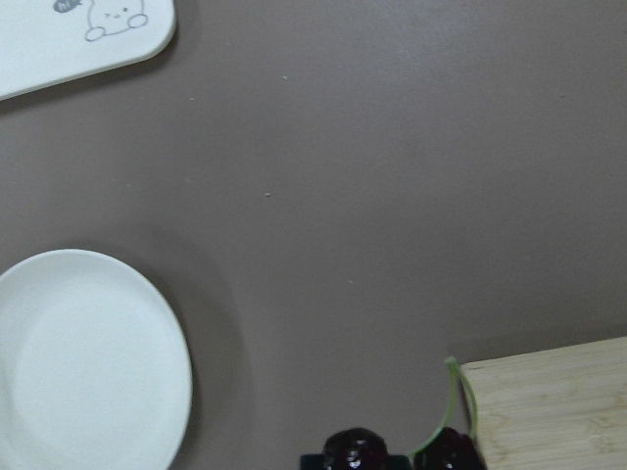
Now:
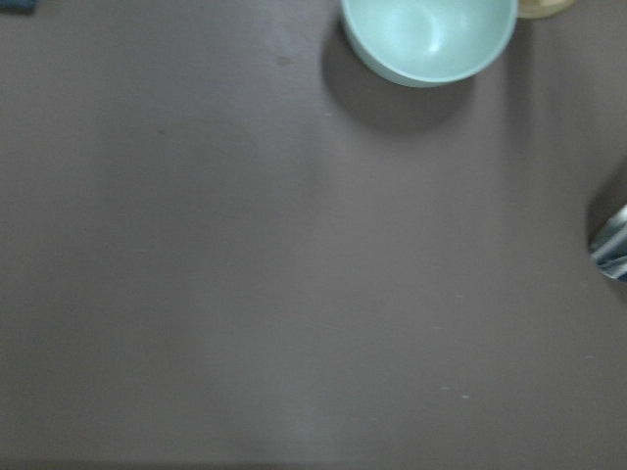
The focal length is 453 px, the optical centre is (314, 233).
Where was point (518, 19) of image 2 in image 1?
out of view
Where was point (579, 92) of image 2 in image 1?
out of view
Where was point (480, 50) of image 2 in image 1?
out of view
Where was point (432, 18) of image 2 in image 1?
out of view
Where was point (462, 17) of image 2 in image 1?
out of view
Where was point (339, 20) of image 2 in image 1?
out of view
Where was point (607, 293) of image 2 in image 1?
out of view
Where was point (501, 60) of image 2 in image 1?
out of view
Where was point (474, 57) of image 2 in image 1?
out of view
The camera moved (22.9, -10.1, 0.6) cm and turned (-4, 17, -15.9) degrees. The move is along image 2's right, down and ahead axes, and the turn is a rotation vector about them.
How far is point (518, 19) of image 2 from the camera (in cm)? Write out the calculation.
Same point in image 1: out of view, so can't triangulate
Depth by eye ≈ 40.8 cm
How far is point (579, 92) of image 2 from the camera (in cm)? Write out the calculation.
Same point in image 1: out of view, so can't triangulate
Depth by eye ≈ 41.3 cm
